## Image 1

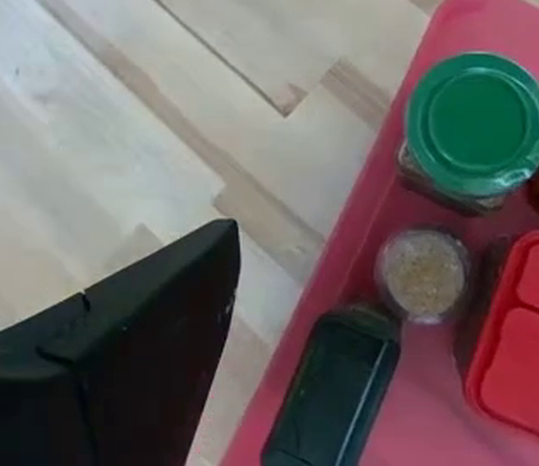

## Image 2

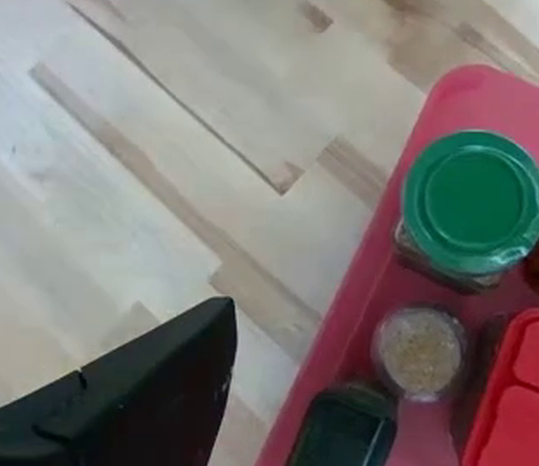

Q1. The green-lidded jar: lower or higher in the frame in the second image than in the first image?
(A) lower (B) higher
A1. (A) lower

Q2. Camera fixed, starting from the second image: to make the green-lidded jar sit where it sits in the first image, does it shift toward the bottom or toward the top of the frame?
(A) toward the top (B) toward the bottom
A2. (A) toward the top

